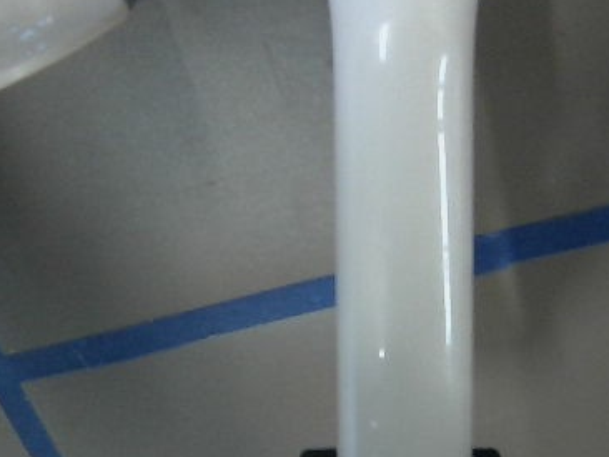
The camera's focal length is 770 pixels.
Would you say the spot at pixel (40,240) is behind the spot at pixel (433,275), depth-wise, from the camera's view?
yes

Roughly how much farther back than the spot at pixel (207,58) is the spot at pixel (127,447)? Reply in plain English.
The range offset of the spot at pixel (127,447) beyond the spot at pixel (207,58) is 0.056 m.

Estimate the real-world distance between the spot at pixel (65,231) and the spot at pixel (127,447). Reply in plain English.
The spot at pixel (65,231) and the spot at pixel (127,447) are 0.074 m apart.

Does the spot at pixel (305,157) sit beyond the 0.092 m mark from the camera?
yes

What's the depth to the spot at pixel (514,176)? Reply in plain English.
The distance between the lens and the spot at pixel (514,176) is 0.186 m.

Checking: how far is the spot at pixel (305,157) from the spot at pixel (514,176)? Reply in plain English.
The distance from the spot at pixel (305,157) to the spot at pixel (514,176) is 0.052 m.

